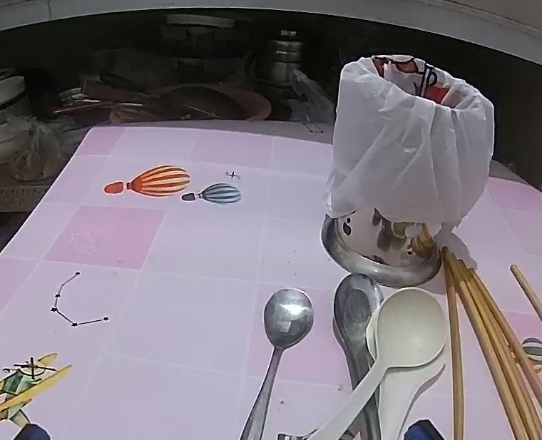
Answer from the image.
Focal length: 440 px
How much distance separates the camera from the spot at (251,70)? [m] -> 0.979 m
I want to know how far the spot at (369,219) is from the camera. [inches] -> 14.5 in
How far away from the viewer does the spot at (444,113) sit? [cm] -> 29.4 cm
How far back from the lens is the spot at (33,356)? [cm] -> 26.9 cm
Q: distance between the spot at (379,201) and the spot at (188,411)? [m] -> 0.210 m
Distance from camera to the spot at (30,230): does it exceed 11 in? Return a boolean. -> True
